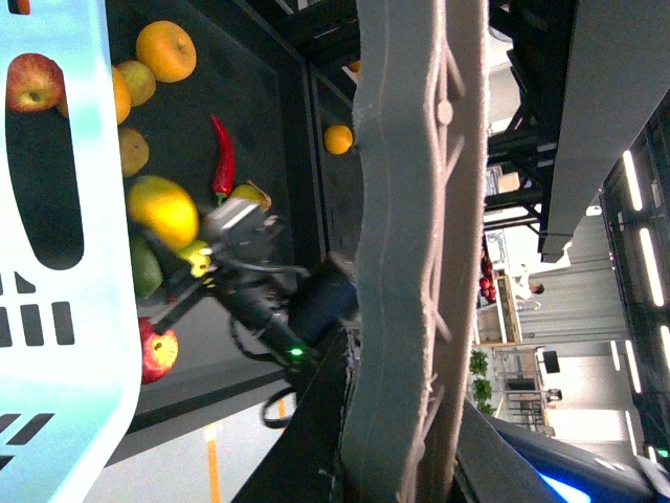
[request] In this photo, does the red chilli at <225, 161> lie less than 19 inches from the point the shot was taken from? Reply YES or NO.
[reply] NO
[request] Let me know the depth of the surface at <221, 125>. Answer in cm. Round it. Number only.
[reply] 76
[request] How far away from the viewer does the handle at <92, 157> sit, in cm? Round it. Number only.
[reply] 22
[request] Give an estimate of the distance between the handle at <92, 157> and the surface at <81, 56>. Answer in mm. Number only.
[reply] 49
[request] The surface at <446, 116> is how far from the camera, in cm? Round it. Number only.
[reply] 6
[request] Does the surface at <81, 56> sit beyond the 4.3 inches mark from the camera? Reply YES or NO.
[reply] YES
